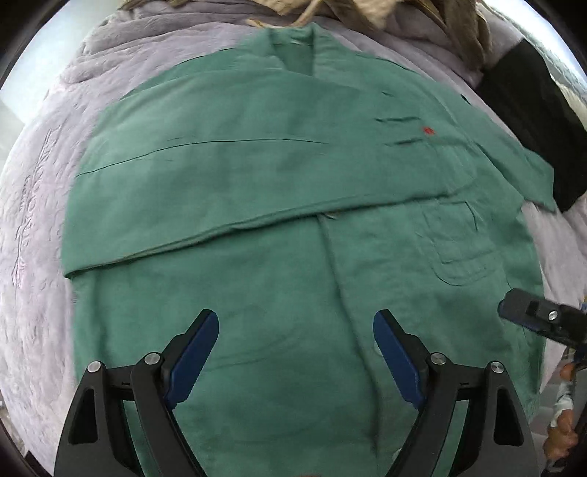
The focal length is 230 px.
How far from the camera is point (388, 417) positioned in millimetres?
121

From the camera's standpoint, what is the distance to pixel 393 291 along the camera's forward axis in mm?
157

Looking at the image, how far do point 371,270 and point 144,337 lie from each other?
7.04 inches

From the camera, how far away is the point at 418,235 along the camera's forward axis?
0.175 metres

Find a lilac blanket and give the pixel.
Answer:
(37, 220)

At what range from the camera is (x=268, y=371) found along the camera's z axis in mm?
135

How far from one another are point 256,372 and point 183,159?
0.179m

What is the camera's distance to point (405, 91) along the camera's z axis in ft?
0.749

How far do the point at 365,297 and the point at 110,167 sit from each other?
0.263 meters

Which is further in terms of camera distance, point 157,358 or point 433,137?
point 433,137

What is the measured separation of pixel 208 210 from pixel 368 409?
18.9 centimetres

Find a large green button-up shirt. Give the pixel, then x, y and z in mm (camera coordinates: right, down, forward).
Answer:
(294,184), at (1, -47, 167)

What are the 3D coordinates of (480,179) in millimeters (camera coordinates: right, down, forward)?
(238, -85, 205)

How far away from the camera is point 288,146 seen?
0.556ft

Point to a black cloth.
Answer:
[525, 110]

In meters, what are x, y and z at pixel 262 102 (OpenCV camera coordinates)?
(-0.029, -0.137, 0.183)

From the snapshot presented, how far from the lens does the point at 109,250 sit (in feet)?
0.472

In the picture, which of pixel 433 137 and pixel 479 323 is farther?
pixel 433 137

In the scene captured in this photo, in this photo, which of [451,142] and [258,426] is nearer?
[258,426]

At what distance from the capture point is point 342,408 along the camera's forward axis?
12.2 cm
